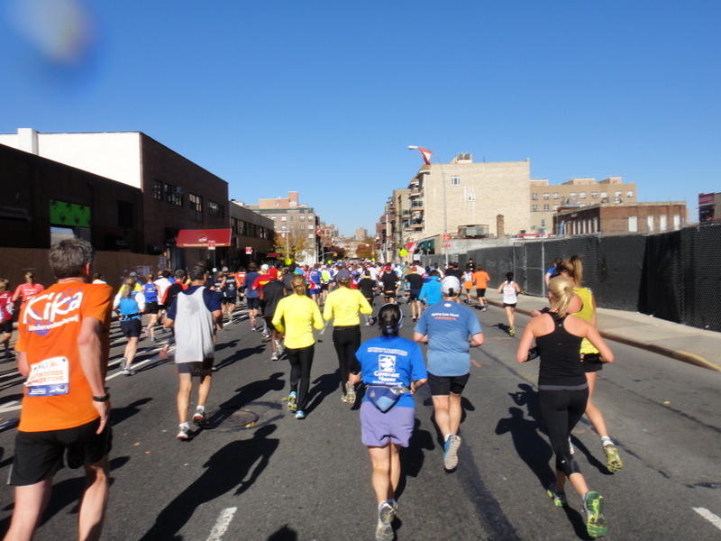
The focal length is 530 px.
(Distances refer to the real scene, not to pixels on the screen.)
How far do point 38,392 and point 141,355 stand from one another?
9453mm

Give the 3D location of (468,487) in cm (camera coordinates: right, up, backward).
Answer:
(92, -185, -454)

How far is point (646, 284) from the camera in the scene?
15.9 m

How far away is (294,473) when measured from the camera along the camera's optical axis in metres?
4.88

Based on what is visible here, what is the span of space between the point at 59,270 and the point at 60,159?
34666 mm

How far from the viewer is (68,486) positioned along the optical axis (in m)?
4.79

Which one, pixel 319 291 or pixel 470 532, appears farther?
pixel 319 291

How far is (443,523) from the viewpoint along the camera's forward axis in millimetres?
3924

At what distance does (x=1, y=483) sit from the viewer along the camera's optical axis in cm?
494

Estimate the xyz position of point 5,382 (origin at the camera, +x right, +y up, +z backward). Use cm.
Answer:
(-632, -200, -947)

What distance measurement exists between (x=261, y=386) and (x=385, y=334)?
479 centimetres

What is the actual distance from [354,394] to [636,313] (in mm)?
12675

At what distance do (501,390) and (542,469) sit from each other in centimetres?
301

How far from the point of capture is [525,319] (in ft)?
57.6

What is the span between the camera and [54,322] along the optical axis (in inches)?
119

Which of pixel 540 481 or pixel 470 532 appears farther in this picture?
pixel 540 481

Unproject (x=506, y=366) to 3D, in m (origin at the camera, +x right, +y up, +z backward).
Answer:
(2.66, -1.75, -9.70)

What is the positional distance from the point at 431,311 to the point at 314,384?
3.72 m

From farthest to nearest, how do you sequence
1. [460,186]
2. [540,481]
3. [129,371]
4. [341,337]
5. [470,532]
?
[460,186] > [129,371] > [341,337] > [540,481] > [470,532]

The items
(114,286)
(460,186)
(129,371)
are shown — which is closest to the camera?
(129,371)

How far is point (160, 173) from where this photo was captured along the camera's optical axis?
34.9 meters

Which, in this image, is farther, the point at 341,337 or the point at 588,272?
the point at 588,272

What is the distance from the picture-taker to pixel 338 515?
4.08 meters
